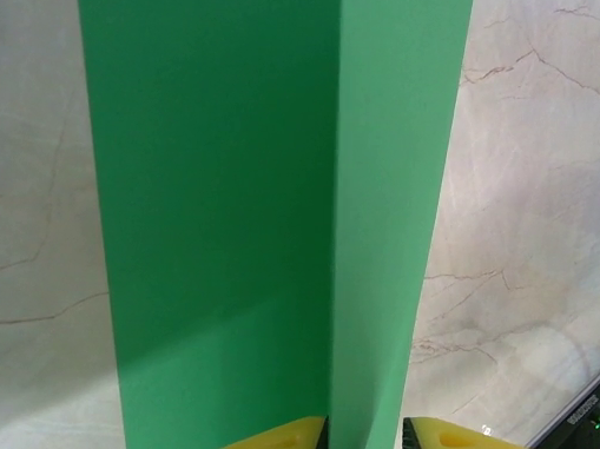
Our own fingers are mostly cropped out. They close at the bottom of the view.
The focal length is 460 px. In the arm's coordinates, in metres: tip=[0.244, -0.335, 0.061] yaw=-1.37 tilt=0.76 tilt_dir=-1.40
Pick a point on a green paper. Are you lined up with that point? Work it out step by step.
Green paper: pixel (270, 116)
Going straight down, the gripper lands at: (253, 344)
Offset right in the picture: about 0.000 m
Offset up in the picture: about 0.060 m
Picture right, in the arm's axes = (cos(yaw), sin(yaw)) = (cos(-1.37), sin(-1.37)) = (0.199, -0.980)
Picture up, in the arm's axes = (-sin(yaw), cos(yaw)) = (0.980, 0.199)
Move = offset right * picture right + offset up * picture up = 0.000 * (0.199, -0.980) + 0.060 * (0.980, 0.199) = (0.059, 0.012) m
Target = tip + move = (0.244, -0.335) + (0.059, 0.012) = (0.303, -0.323) m
Distance to move = sqrt(0.059^2 + 0.012^2) = 0.060 m
Lined up (within 0.02 m)? 0.060 >= 0.02, so no
